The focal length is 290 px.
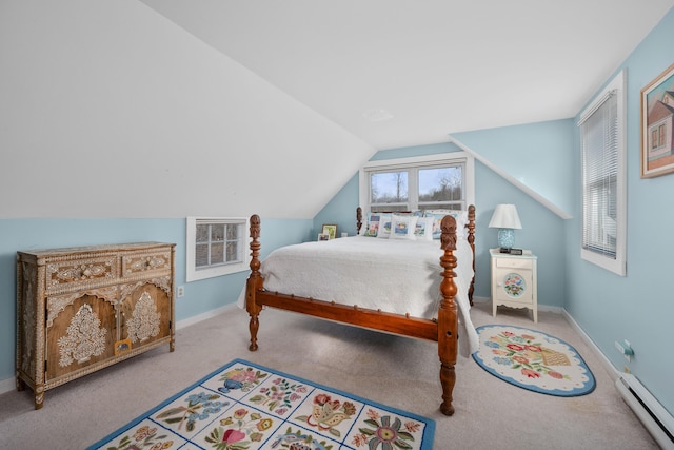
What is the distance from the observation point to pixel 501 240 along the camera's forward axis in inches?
144

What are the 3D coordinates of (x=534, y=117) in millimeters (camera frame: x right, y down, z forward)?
(2259, -1229, 3332)

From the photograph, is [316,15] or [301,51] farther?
[301,51]

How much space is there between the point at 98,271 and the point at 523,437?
2.83 meters

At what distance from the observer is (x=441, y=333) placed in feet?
5.93

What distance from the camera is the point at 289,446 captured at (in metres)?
1.50

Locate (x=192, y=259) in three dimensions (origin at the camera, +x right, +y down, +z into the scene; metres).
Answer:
(-1.57, 0.38, 3.16)

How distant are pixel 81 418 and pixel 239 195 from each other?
2.32m

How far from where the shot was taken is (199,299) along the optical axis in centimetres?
326

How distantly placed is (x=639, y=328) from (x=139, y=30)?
352 centimetres

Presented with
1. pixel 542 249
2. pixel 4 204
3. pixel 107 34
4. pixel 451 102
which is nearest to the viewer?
pixel 107 34

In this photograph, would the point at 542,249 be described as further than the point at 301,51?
Yes

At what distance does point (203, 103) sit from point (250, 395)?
215 cm

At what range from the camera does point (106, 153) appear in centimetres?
209

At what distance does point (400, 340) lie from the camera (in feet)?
9.00

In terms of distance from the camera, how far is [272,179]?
3.61 m

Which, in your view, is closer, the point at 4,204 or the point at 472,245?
the point at 4,204

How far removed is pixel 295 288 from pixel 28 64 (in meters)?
2.10

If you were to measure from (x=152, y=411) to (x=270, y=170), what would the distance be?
8.11 feet

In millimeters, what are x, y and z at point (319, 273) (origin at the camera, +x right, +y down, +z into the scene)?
(-143, 400, 2404)

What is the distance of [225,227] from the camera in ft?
12.4

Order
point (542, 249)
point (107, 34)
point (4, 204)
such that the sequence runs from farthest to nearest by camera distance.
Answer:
1. point (542, 249)
2. point (4, 204)
3. point (107, 34)

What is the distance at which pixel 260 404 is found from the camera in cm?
183
